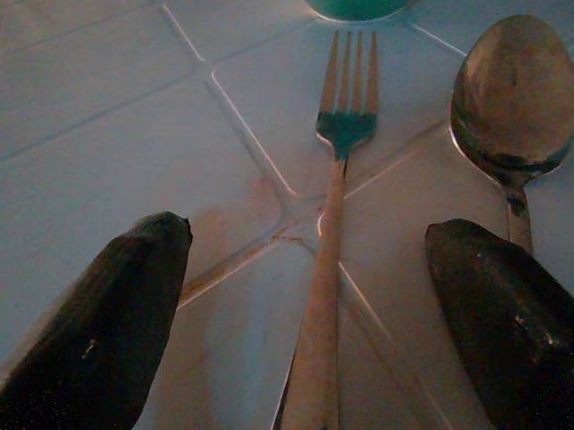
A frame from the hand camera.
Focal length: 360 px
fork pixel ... [329, 233]
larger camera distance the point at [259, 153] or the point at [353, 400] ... The point at [259, 153]
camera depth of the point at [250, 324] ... 9 cm
